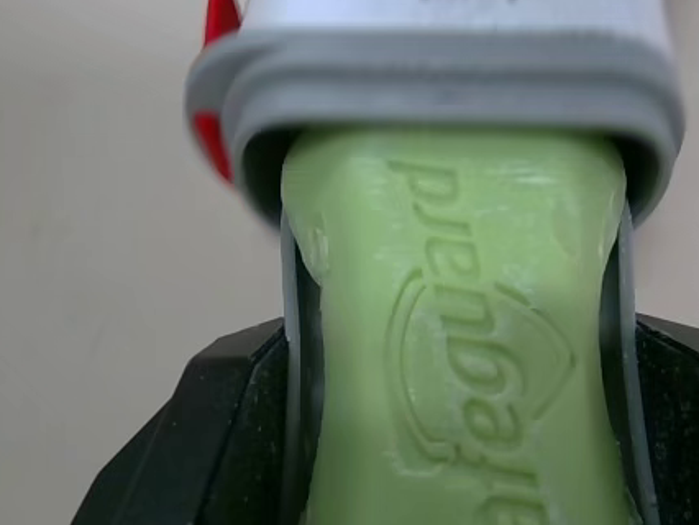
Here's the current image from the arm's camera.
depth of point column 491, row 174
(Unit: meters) About 0.076 meters from the camera.
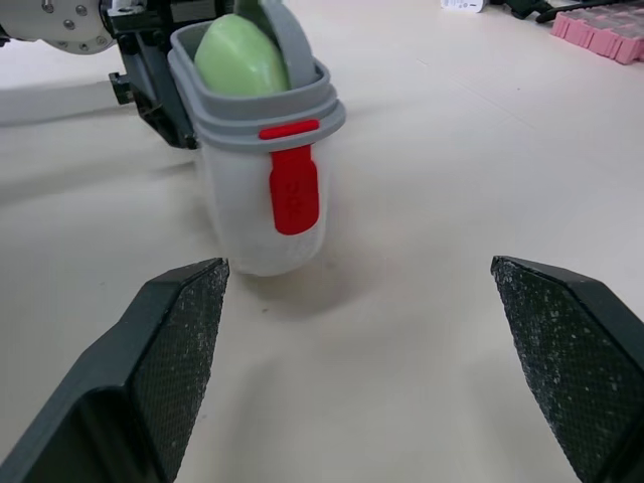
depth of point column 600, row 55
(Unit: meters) About 0.365 meters from the camera.
